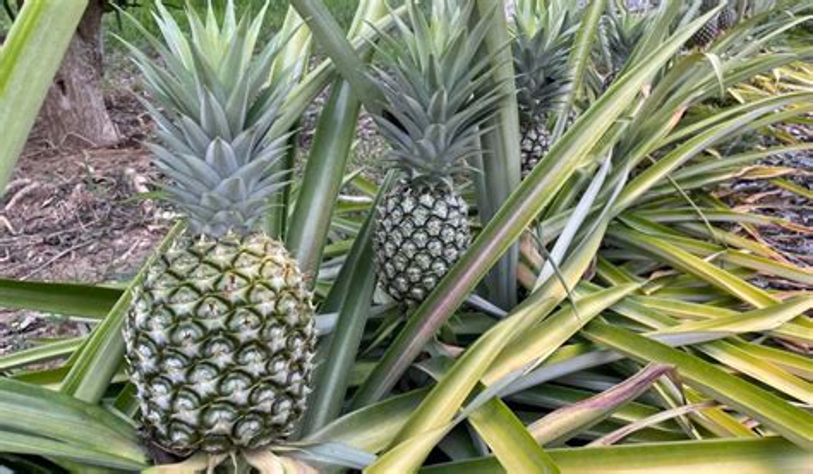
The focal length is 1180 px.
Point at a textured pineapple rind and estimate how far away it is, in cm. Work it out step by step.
Position in the image: (222, 344)
Edge pixels: (208, 450), (234, 234)
Size in the image = sqrt((234 - 208)^2 + (450 - 234)^2) = 218 px
Actual size: about 17.3 cm
Distance = focal length * actual size / size in the image = 1180 * 17.3 / 218 = 93.6 cm
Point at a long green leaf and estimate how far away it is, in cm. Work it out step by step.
Position in the image: (513, 218)
Edge pixels: (355, 401), (705, 16)
Size in the image = sqrt((705 - 355)^2 + (401 - 16)^2) = 520 px
Actual size: about 50.1 cm
Distance = focal length * actual size / size in the image = 1180 * 50.1 / 520 = 113.7 cm
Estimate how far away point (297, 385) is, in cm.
96.4
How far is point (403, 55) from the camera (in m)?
1.070
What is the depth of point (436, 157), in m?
1.105
